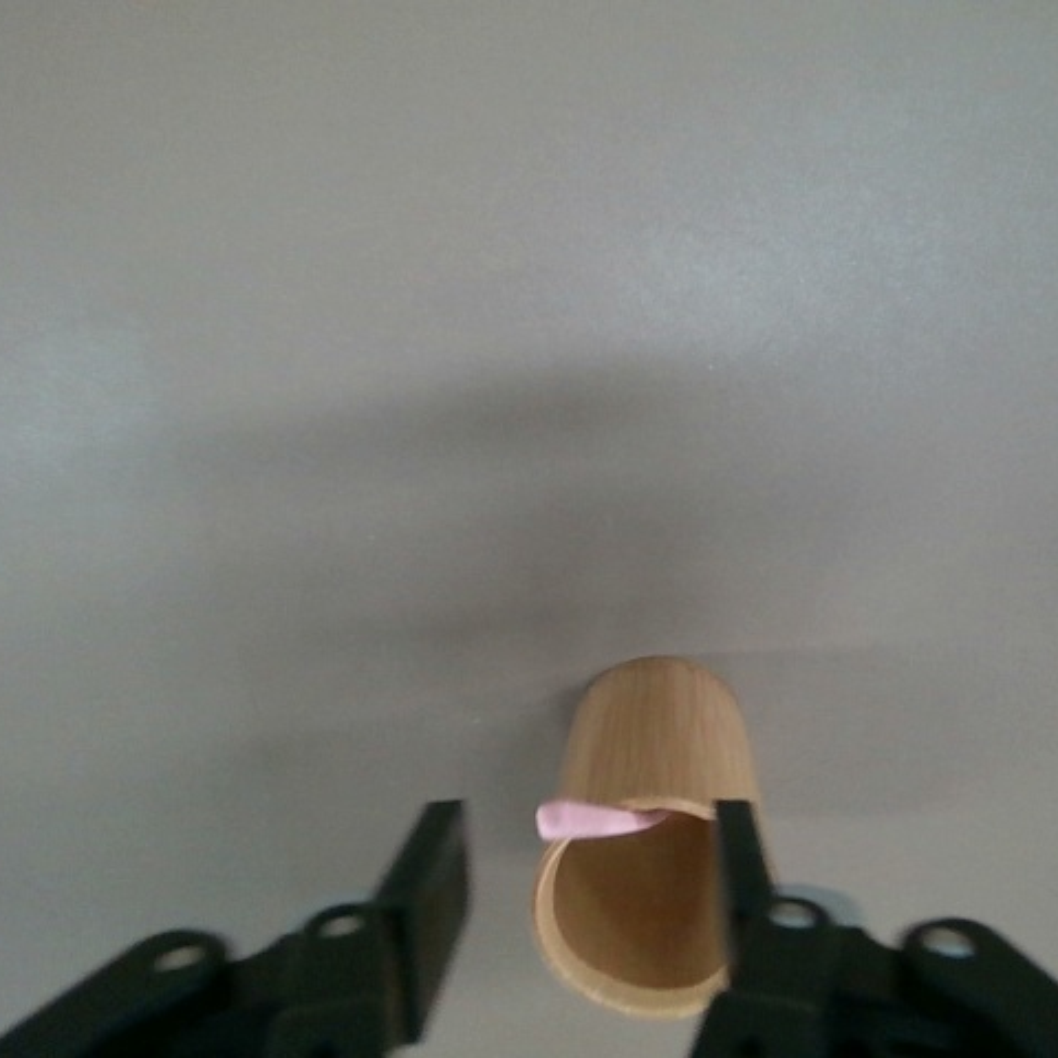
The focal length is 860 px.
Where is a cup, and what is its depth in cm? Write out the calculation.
Pixel: (627, 909)
Edge pixels: (616, 1007), (678, 660)
Span in the image = √((678 − 616)² + (1007 − 660)²) = 352 px
True span ≈ 14.1 cm
Depth = focal length × true span / span in the image = 860 × 14.1 / 352 = 34.4 cm
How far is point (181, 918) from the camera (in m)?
0.424
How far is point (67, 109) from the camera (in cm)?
34.0
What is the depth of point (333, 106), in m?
0.337
